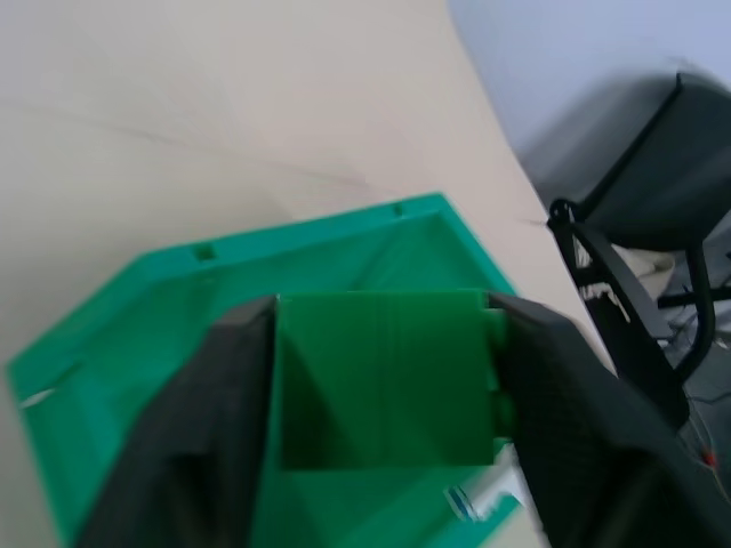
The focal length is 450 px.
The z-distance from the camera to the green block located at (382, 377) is 86 mm.
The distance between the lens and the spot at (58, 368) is 124 mm.
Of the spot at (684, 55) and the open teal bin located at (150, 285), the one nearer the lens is the open teal bin located at (150, 285).
